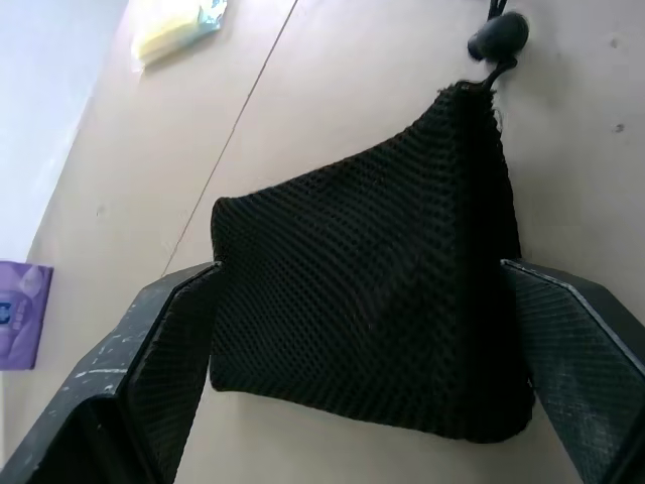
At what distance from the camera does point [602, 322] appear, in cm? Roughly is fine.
6cm
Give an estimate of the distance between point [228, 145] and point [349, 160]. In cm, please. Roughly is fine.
14cm
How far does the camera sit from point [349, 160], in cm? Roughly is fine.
15cm
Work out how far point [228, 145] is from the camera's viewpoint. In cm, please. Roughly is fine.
26cm
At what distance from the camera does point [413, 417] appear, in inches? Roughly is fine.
4in
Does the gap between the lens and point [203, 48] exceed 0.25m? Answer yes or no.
Yes
